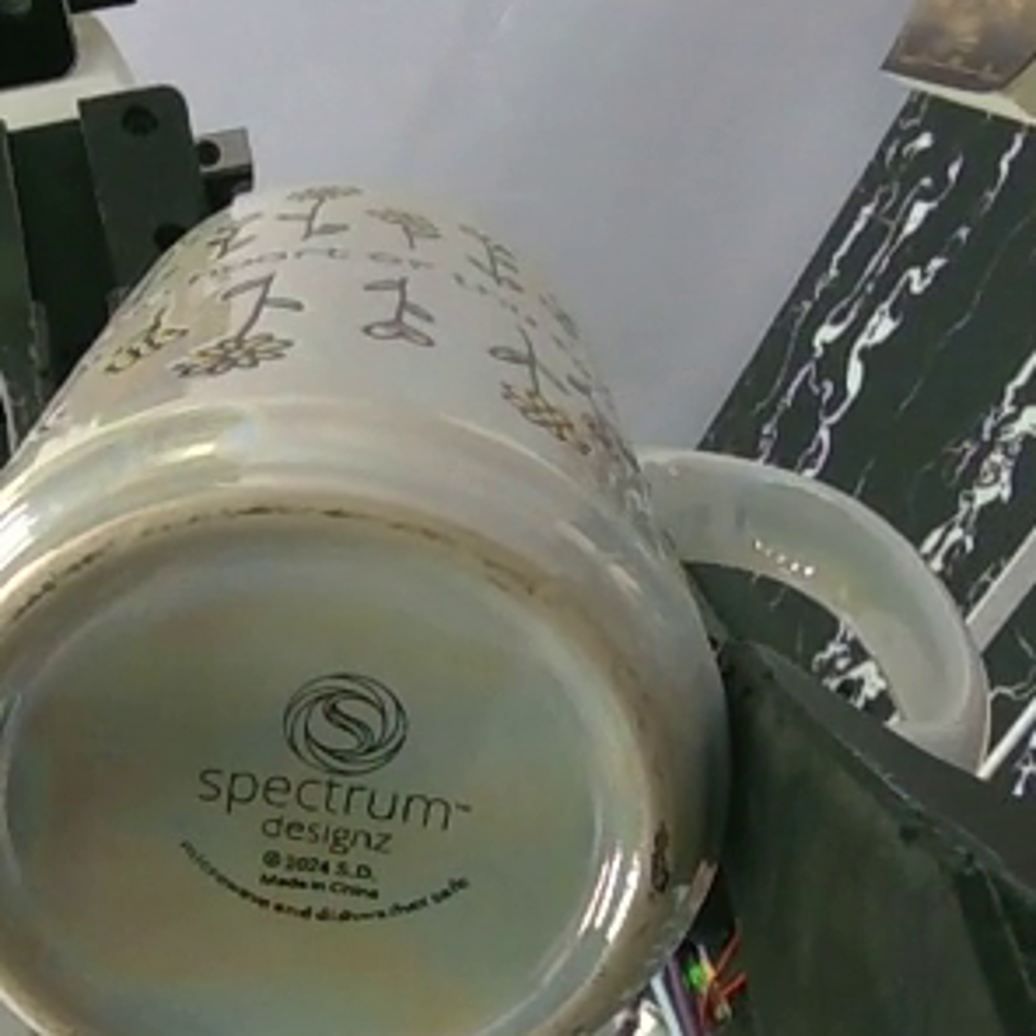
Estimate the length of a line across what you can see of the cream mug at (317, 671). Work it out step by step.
True span ≈ 7.4 cm
Endpoints: (17, 453), (677, 933)
Span in pixels = sqrt((677 - 17)^2 + (933 - 453)^2) = 816 px
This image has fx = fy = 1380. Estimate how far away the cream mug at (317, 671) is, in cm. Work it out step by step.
Distance from the camera = focal length * true span / span in pixels = 1380 * 7.4 / 816 = 12.5 cm
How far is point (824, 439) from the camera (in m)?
0.702
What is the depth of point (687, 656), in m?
0.118
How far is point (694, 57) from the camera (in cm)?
75.6
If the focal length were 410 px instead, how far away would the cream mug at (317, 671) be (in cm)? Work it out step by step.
Distance from the camera = focal length * true span / span in pixels = 410 * 7.4 / 816 = 3.7 cm
